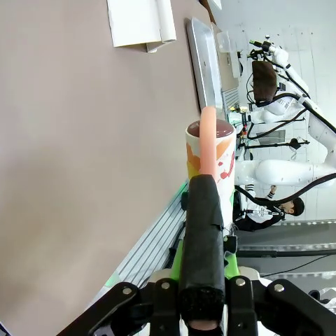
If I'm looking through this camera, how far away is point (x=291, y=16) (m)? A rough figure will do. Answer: 3.01
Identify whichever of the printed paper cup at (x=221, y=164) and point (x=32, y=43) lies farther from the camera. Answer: point (x=32, y=43)
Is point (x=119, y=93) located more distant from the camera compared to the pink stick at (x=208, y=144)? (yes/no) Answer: yes
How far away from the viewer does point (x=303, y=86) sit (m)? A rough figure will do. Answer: 1.87
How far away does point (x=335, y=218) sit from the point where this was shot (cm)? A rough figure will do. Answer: 371
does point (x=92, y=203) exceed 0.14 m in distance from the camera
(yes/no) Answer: yes
